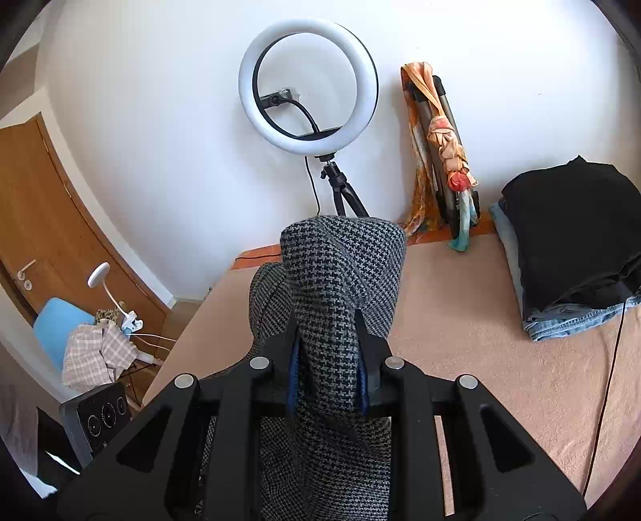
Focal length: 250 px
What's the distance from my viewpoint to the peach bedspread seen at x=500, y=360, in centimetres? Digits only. 23.7
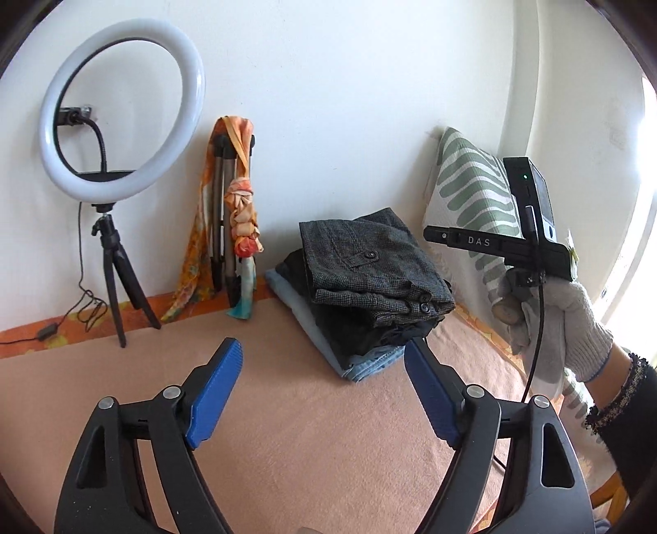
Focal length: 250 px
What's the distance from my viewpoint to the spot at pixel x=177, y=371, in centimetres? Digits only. 30.5
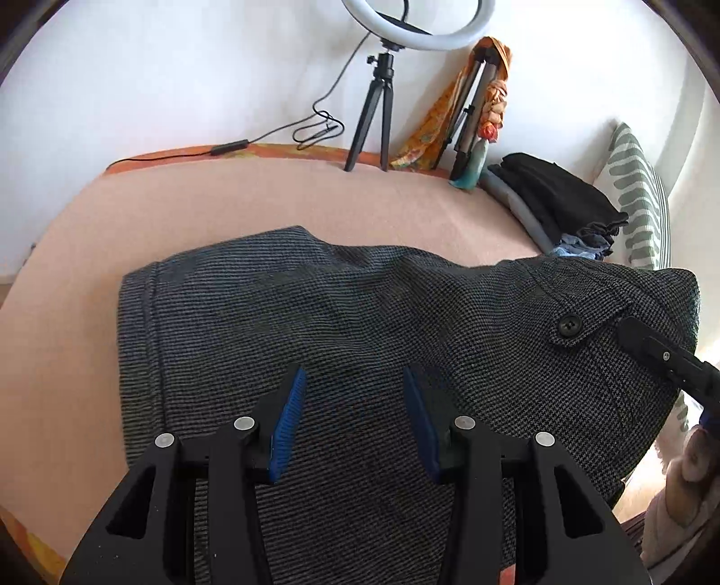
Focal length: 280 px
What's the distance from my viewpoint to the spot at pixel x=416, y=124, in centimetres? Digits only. 43.8
